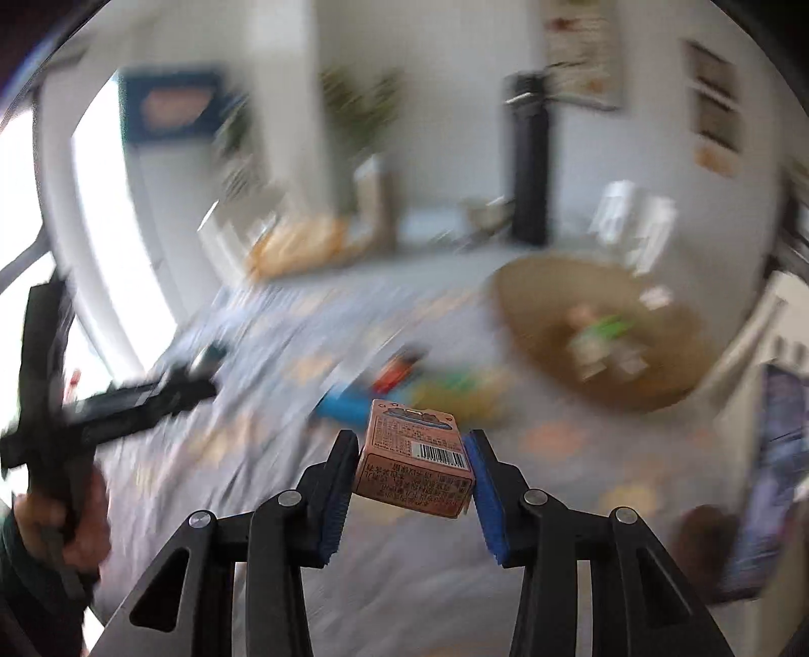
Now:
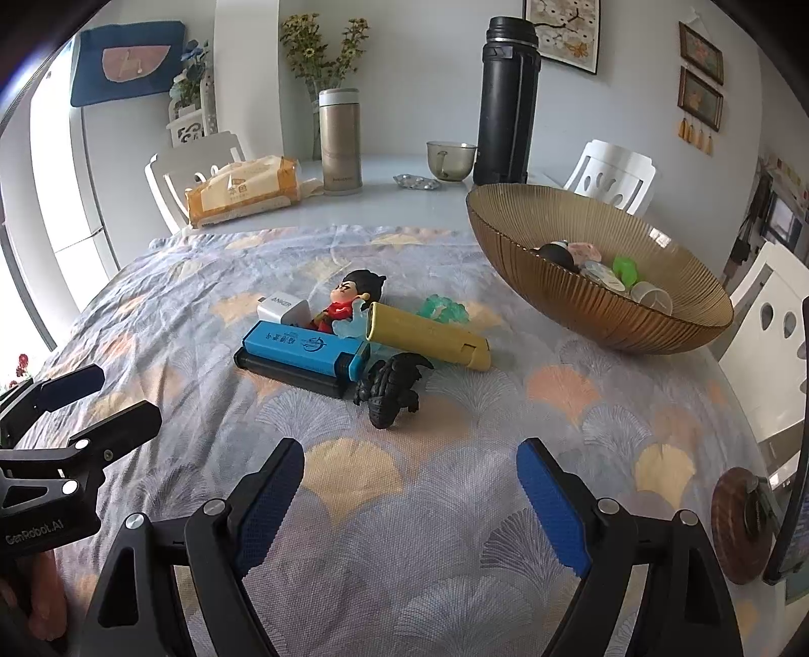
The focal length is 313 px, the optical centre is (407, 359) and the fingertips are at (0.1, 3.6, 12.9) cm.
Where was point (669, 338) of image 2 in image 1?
[643, 399]
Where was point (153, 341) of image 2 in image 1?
[237, 394]
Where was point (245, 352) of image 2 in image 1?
[322, 409]
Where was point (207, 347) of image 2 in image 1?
[285, 403]
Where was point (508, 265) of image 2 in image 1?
[517, 342]
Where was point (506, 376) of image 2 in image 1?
[514, 428]
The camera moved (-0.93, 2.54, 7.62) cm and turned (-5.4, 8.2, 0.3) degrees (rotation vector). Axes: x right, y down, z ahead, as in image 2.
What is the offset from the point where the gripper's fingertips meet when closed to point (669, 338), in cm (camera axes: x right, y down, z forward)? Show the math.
In image 1: (643, 399)
Lens distortion: too large to triangulate
Estimated depth ≈ 13.9 cm
Right of the camera ≈ 15.8 cm
Down from the camera ≈ -1.3 cm
From the fingertips = (right, down, depth) − fingertips = (15.8, -1.3, 13.9) − (0.1, 3.6, 12.9) = (15.7, -4.9, 1.0) cm
Between the fingers? no
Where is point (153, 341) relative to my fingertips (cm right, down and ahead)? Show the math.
In image 1: (237, 394)
Lens distortion: too large to triangulate
Estimated depth ≈ 20.6 cm
Right of the camera ≈ -22.1 cm
Down from the camera ≈ -1.6 cm
From the fingertips = (right, down, depth) − fingertips = (-22.1, -1.6, 20.6) − (0.1, 3.6, 12.9) = (-22.2, -5.2, 7.7) cm
Between the fingers? no
